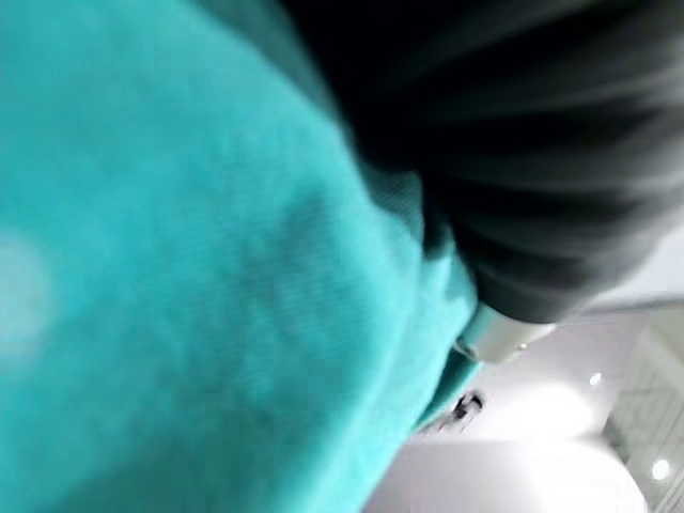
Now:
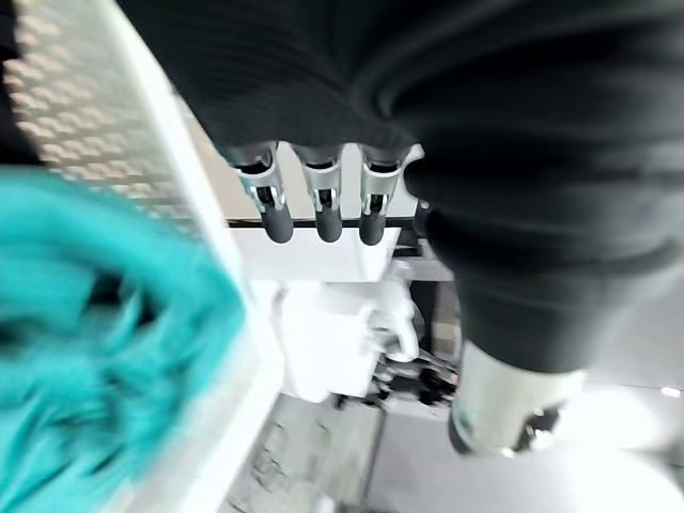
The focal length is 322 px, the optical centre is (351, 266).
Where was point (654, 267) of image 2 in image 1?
moved
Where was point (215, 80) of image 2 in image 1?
moved
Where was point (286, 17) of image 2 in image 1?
moved
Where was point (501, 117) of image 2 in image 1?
on the gripper
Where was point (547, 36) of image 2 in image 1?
on the gripper
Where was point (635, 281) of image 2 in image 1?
moved
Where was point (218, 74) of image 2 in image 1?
moved
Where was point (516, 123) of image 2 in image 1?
on the gripper
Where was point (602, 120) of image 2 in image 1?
on the gripper
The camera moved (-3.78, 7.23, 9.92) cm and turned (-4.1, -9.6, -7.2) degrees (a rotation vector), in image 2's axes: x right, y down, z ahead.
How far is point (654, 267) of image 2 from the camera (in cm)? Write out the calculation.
Match in image 1: it moved, so can't triangulate
Depth by eye ≈ 7.0 cm
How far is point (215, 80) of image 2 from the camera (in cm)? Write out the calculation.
Match in image 1: it moved, so can't triangulate
Depth by eye ≈ 7.9 cm
